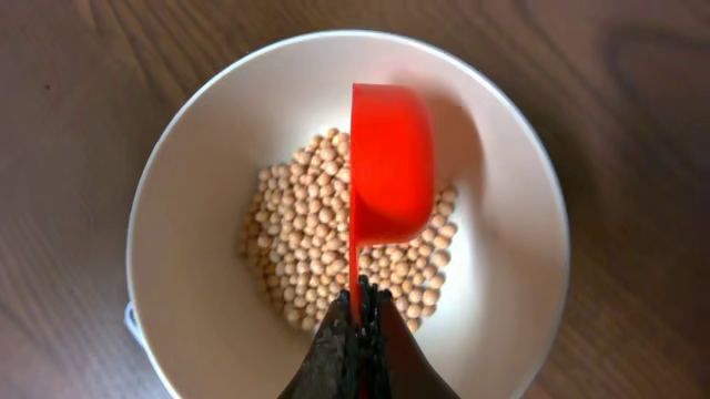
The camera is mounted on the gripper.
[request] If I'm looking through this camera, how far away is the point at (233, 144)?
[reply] 17.5 centimetres.
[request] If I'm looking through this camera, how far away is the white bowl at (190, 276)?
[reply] 16.5 centimetres.
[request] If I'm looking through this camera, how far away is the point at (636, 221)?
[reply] 21.5 centimetres.
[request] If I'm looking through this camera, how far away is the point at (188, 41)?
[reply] 27.1 centimetres.
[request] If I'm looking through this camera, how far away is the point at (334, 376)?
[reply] 6.3 centimetres.
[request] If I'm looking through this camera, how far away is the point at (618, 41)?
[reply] 23.0 centimetres.
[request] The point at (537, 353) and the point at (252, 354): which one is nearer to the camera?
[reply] The point at (537, 353).
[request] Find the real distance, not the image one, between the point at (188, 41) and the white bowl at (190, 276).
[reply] 19.5 centimetres.
